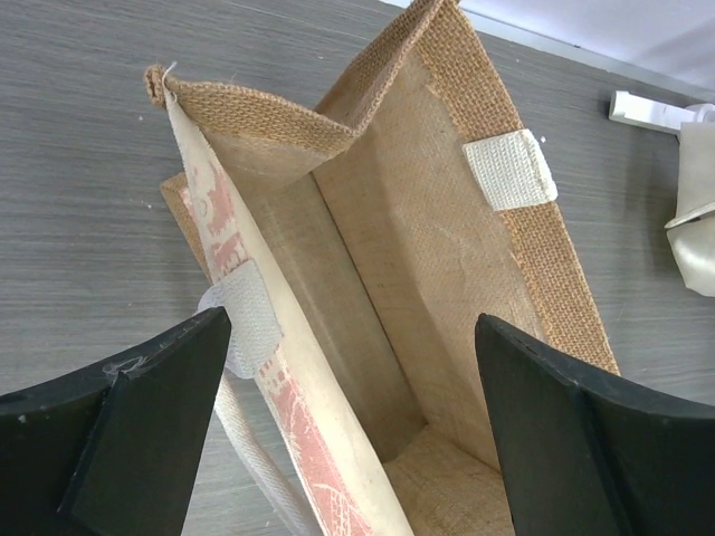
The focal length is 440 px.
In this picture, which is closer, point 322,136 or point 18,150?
point 322,136

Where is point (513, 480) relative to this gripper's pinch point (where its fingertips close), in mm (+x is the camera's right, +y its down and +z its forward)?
(43, 39, -35)

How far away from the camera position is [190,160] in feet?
0.500

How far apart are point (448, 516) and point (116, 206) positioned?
34.8 centimetres

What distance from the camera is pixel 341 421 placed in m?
0.228

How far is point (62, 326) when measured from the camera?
1.113 ft

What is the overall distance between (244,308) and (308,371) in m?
0.060

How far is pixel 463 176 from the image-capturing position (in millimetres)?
229

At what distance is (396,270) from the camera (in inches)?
13.42

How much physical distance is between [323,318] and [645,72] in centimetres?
56.3

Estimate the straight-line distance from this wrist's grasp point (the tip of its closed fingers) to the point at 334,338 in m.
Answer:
0.282

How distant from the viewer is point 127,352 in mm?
102

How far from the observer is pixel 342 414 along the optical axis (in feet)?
0.763

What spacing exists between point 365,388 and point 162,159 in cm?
28.2

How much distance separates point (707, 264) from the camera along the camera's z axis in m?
0.541

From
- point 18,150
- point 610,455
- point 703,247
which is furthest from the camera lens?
point 703,247

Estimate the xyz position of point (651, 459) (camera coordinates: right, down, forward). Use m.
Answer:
(0.042, 0.027, 0.062)

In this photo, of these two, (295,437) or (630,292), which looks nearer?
(295,437)

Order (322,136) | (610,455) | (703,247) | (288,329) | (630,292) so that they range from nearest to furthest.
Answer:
(610,455), (322,136), (288,329), (703,247), (630,292)

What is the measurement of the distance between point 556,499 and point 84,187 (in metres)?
0.378

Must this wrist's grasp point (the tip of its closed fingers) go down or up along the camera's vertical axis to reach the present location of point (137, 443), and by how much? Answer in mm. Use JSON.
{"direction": "down", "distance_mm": 18}

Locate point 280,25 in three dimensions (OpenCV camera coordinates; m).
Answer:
(-0.070, -0.225, 0.398)

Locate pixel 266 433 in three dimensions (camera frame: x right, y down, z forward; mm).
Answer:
(-85, 152, 404)

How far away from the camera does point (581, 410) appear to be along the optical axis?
81 millimetres

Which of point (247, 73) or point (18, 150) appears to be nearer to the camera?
point (18, 150)

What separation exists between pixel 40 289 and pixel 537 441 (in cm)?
37.0

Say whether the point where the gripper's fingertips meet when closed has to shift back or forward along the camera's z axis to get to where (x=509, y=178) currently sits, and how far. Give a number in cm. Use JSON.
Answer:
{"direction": "forward", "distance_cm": 6.1}
